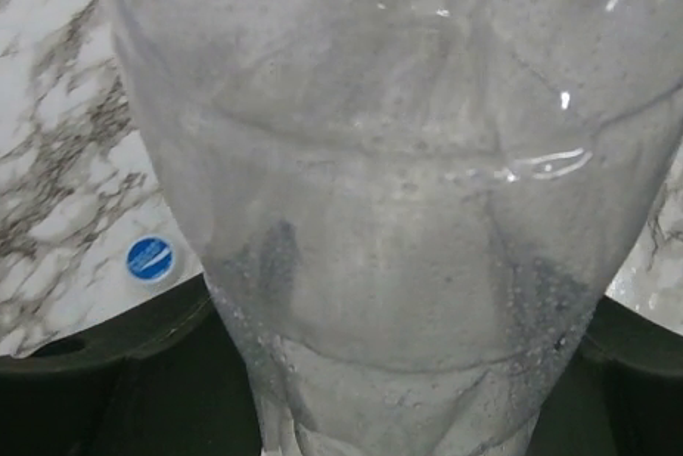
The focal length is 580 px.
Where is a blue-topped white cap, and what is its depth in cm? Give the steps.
Pixel: (154, 261)
Opposite edges: (126, 261), (179, 261)
Apparent span = 179 - 126 = 53 px
Real span: about 2.8 cm
Depth = focal length * real span / apparent span = 580 * 2.8 / 53 = 30.6 cm
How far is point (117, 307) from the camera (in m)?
0.323
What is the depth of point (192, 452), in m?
0.083
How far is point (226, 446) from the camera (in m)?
0.098
